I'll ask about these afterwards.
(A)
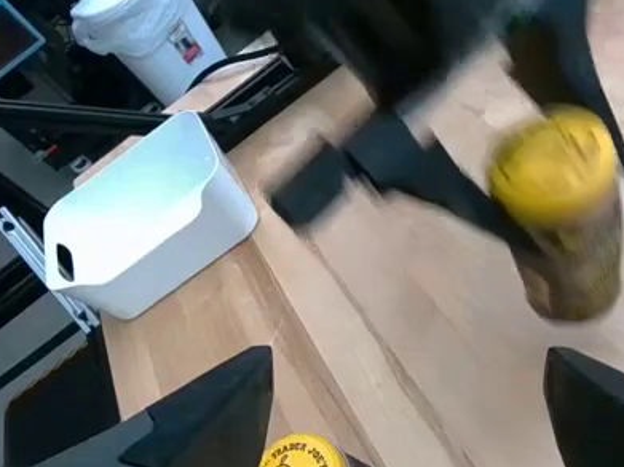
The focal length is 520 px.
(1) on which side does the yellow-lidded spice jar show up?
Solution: right
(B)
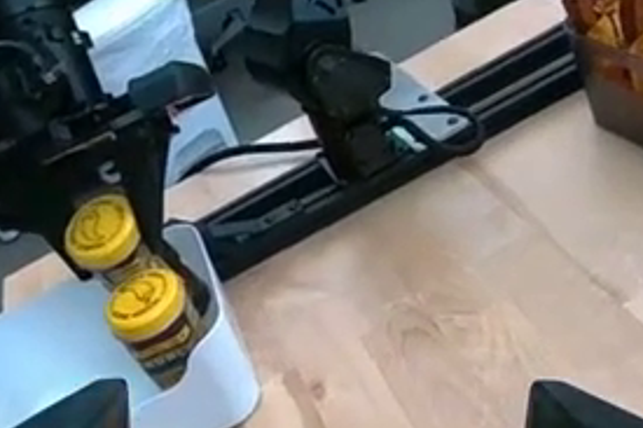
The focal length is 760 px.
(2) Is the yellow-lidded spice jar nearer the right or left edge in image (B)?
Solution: left
